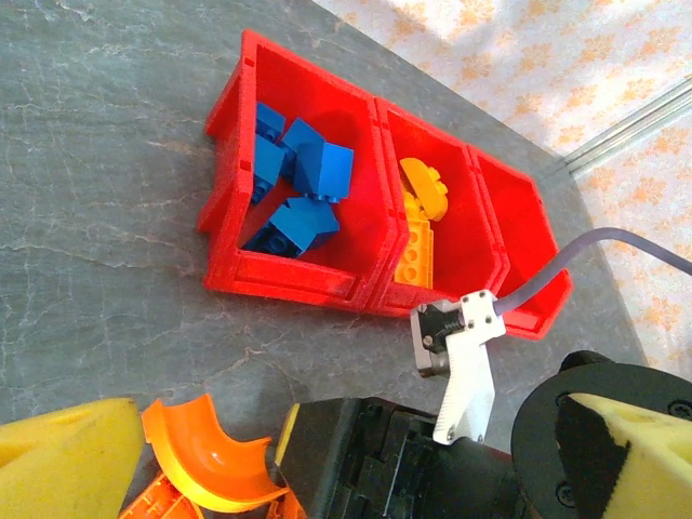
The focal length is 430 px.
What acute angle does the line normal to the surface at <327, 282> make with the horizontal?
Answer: 36°
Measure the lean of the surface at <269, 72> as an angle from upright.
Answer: 3°
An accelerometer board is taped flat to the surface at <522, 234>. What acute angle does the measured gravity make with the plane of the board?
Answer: 3°
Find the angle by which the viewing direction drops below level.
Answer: 44°
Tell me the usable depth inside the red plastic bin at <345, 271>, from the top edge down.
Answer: 7.6cm
